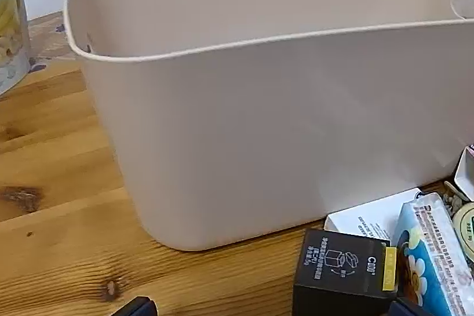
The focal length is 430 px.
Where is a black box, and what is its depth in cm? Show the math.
Position in the image: (347, 275)
Opposite edges: (295, 274), (395, 289)
Size in pixels = √((395 − 295)² + (289 − 274)²) = 101 px
Actual size ≈ 4.3 cm
Depth = focal length × actual size / size in pixels = 430 × 4.3 / 101 = 18.3 cm
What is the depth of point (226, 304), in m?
0.205
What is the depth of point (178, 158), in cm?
16.6
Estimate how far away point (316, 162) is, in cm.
19.3
